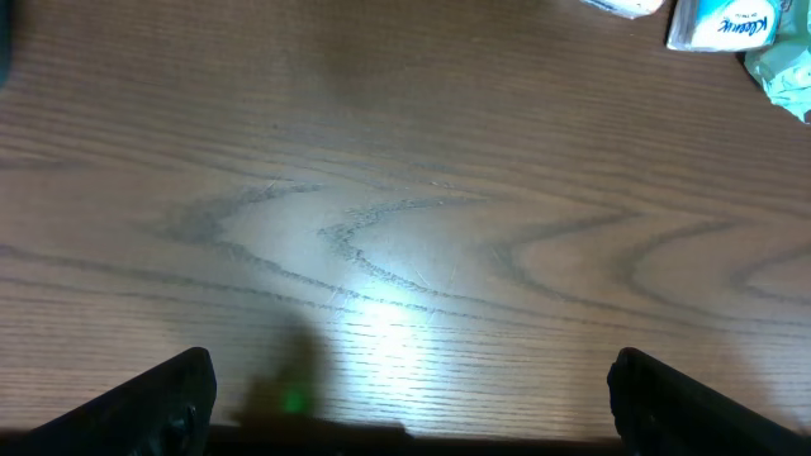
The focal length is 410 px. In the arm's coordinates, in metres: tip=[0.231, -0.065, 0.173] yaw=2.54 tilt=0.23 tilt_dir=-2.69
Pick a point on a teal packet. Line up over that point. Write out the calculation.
Teal packet: pixel (778, 63)
Where the gripper would land: (374, 207)
Offset right in the image: about 0.229 m
Offset up in the image: about 0.090 m
Image right, in the arm's axes = (cos(yaw), sin(yaw)) = (cos(2.54), sin(2.54)) = (-0.824, 0.566)
Image up, in the arm's axes = (-sin(yaw), cos(yaw)) = (-0.566, -0.824)
Move = offset right * image right + offset up * image up = 0.229 * (-0.824, 0.566) + 0.090 * (-0.566, -0.824) = (-0.240, 0.055) m
Target = tip + move = (0.231, -0.065) + (-0.240, 0.055) = (-0.009, -0.010) m
Distance to move = sqrt((-0.240)^2 + 0.055^2) = 0.246 m
Lined up before moving (within 0.02 m)? 0.246 >= 0.02, so no
